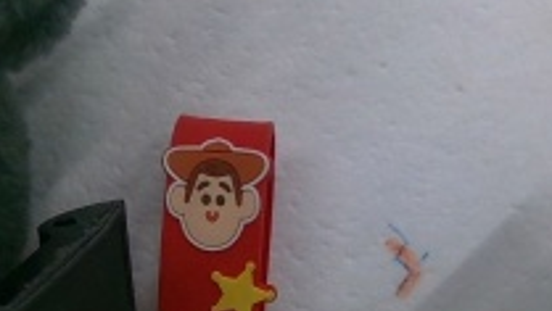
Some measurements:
The point at (x=397, y=143) is at a depth of 10.6 centimetres.
Relative to the camera, the point at (x=199, y=243) sits at a depth of 9.1 centimetres.
A straight line from the point at (x=460, y=135) to the point at (x=199, y=243) would be 5.2 centimetres long.
distance from the point at (x=397, y=143) to the point at (x=236, y=1) is roughly 4.1 centimetres
